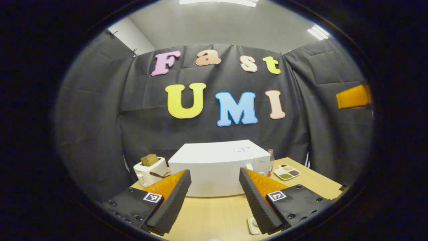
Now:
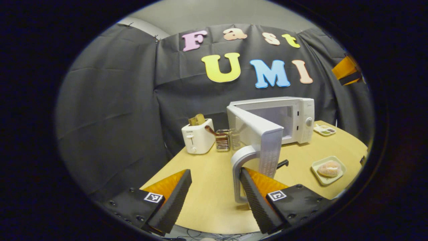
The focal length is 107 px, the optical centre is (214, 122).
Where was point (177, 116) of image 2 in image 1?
[137, 147]
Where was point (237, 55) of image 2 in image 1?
[203, 86]
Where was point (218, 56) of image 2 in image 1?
[183, 86]
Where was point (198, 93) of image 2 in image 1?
[157, 127]
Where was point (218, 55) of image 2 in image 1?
[183, 85]
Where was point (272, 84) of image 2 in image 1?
[236, 122]
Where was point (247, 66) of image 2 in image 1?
[212, 100]
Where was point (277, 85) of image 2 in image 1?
[242, 123]
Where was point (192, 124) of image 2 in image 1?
[144, 163]
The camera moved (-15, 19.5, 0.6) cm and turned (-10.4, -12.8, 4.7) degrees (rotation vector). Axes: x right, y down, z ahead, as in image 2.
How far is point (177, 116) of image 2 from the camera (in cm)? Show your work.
In image 1: (137, 147)
Lens distortion: too large to triangulate
Estimated depth ≈ 89.9 cm
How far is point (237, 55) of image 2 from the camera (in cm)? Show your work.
In image 1: (203, 86)
Lens distortion: too large to triangulate
Estimated depth ≈ 78.8 cm
